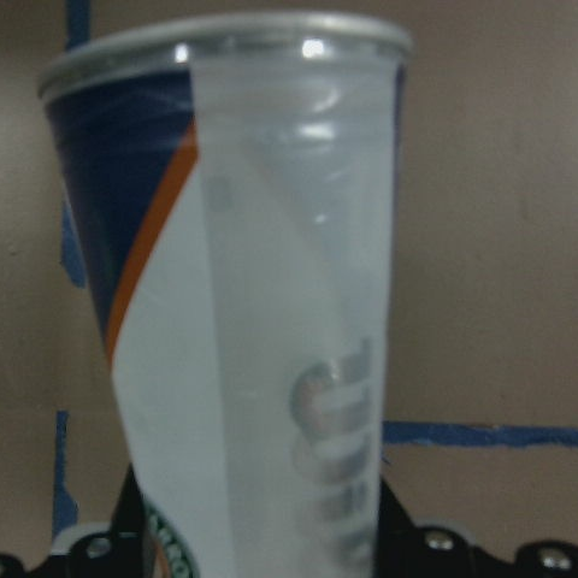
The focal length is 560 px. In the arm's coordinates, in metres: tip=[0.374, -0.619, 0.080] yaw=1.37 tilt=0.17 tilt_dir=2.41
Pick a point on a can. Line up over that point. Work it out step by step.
Can: at (225, 143)
Where the gripper would land: (250, 494)
Gap right in the picture ~ -0.009 m
Gap up in the picture ~ 0.093 m
Picture right, in the arm's axes = (cos(yaw), sin(yaw)) = (cos(1.37), sin(1.37)) = (0.199, 0.980)
Picture up, in the arm's axes = (-sin(yaw), cos(yaw)) = (-0.980, 0.199)
Move = gap right * picture right + gap up * picture up = -0.009 * (0.199, 0.980) + 0.093 * (-0.980, 0.199) = (-0.093, 0.010) m
New position = tip + move = (0.374, -0.619) + (-0.093, 0.010) = (0.281, -0.609) m
Distance to move = sqrt((-0.093)**2 + 0.010**2) = 0.094 m
Lined up before moving (within 0.02 m)? 0.094 >= 0.02, so no
